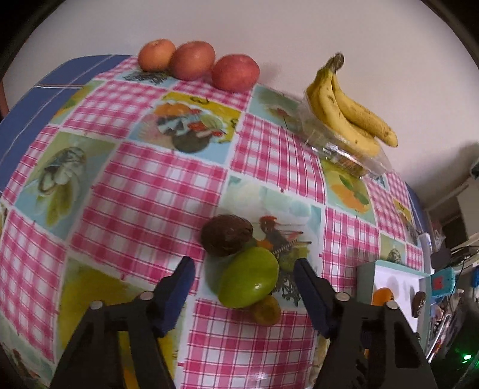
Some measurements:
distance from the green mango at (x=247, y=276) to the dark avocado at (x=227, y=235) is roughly 3.4 centimeters
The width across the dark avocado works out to 4.4 centimeters.
